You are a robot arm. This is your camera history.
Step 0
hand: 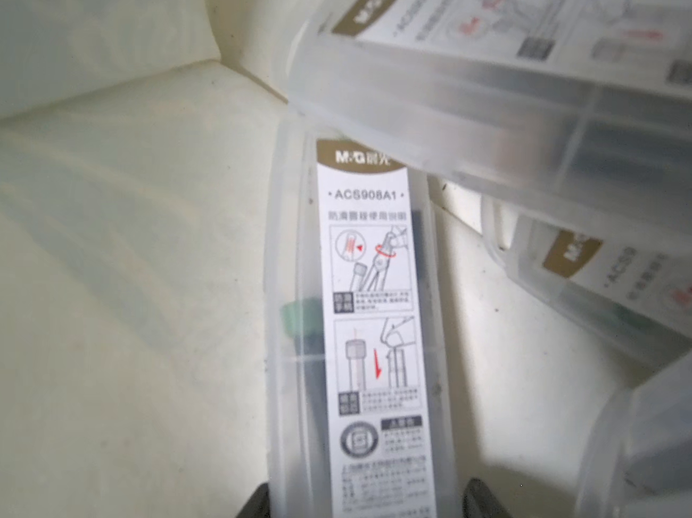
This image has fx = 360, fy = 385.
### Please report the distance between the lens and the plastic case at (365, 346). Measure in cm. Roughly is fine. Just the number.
10

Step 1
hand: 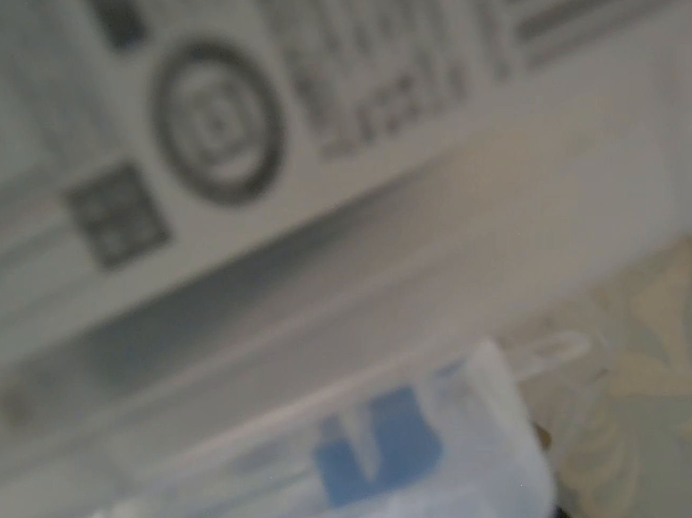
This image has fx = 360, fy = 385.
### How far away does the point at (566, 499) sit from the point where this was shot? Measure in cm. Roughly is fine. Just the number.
10

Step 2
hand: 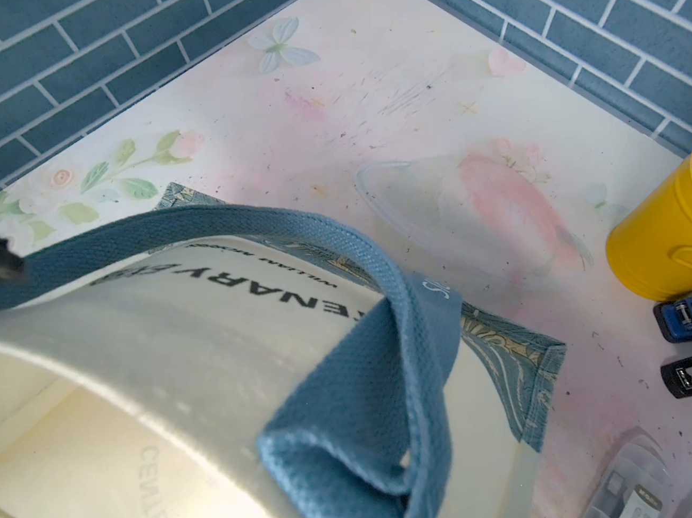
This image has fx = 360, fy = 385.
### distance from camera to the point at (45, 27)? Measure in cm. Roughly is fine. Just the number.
47

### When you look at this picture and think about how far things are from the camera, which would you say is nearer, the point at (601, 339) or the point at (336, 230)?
point at (336, 230)

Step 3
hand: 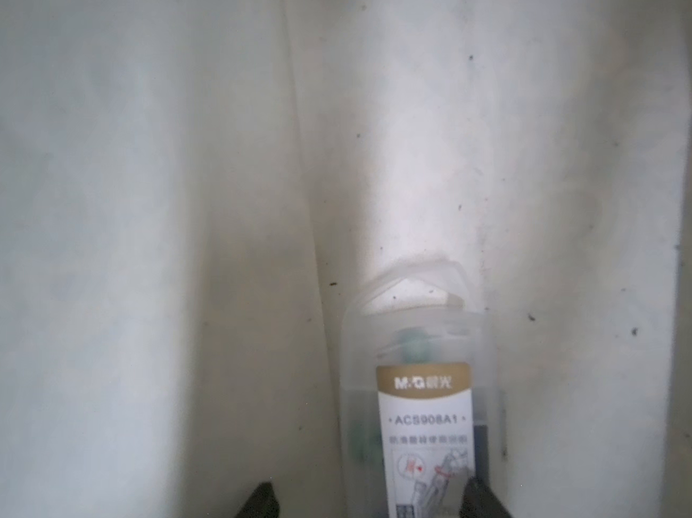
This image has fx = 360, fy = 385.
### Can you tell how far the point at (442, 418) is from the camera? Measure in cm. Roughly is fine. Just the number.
9

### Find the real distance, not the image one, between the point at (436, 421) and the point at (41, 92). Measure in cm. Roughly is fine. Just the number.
10

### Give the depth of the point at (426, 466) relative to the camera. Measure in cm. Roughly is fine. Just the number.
9

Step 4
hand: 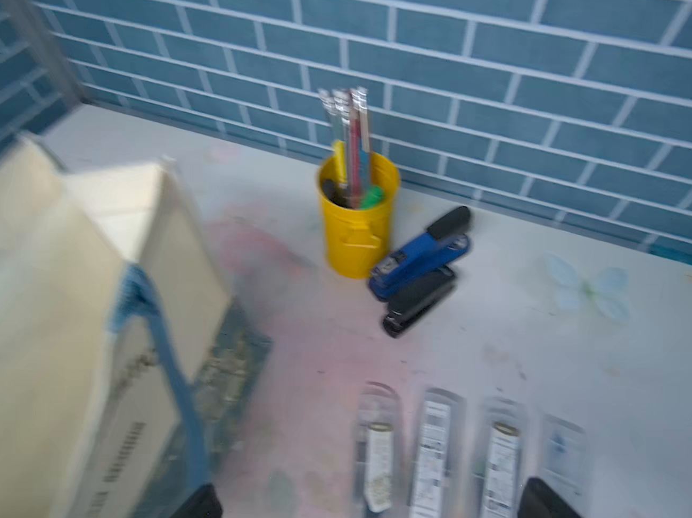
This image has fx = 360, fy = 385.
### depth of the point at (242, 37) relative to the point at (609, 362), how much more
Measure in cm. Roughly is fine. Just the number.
16

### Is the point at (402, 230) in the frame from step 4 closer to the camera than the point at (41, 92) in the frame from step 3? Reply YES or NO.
NO

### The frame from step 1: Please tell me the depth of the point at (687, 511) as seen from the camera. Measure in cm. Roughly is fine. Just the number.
9

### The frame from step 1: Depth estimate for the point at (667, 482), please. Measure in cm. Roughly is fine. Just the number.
10

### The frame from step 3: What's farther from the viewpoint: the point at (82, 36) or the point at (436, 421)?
point at (436, 421)

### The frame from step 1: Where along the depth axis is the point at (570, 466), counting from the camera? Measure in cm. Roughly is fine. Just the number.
10

